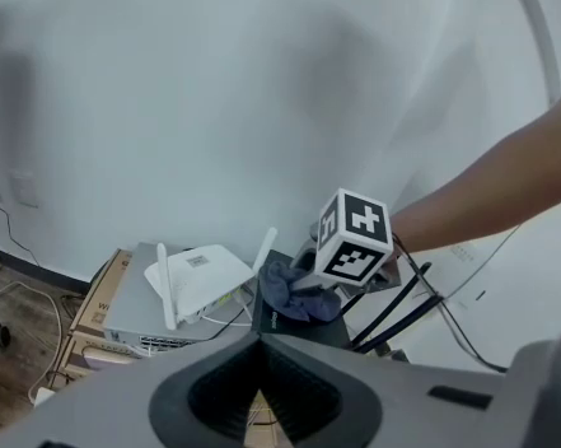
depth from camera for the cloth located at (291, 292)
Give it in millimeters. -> approximately 300 mm
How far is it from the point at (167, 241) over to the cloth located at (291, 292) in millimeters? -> approximately 339 mm
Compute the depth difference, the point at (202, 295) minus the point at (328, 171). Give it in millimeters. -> approximately -175 mm
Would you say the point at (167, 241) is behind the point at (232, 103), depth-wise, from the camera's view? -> yes
